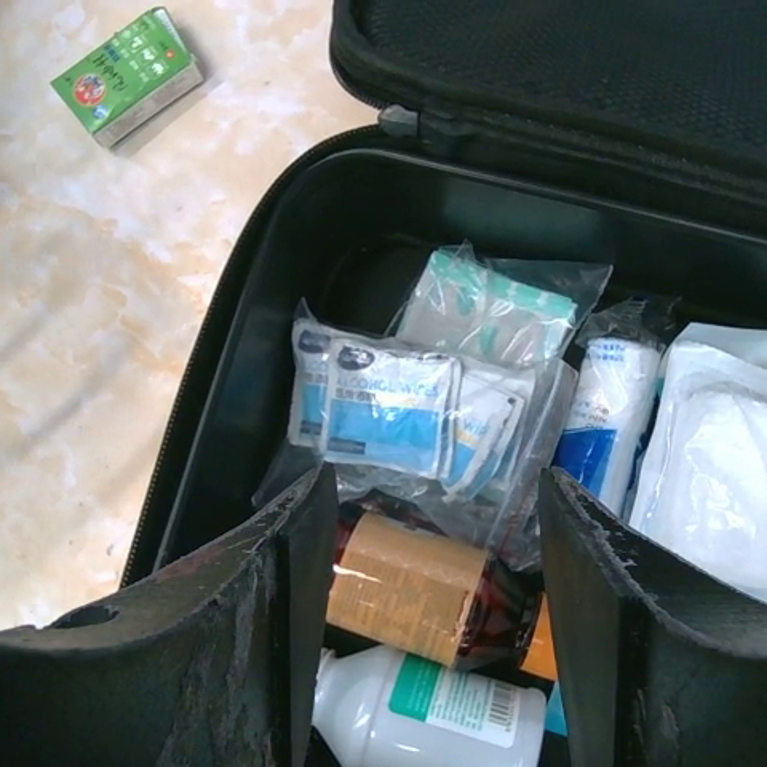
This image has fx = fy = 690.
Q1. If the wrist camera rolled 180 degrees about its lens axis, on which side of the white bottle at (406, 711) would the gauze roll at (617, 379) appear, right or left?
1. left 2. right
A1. 1

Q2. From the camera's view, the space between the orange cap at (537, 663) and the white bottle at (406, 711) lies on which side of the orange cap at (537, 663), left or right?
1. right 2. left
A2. 2

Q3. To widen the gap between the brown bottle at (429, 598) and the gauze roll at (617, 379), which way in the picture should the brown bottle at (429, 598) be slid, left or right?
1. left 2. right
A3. 1

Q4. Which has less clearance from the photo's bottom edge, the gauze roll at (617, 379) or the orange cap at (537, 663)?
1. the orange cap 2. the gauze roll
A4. 1

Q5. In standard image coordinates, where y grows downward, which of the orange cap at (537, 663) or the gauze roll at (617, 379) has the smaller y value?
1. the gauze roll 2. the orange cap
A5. 1

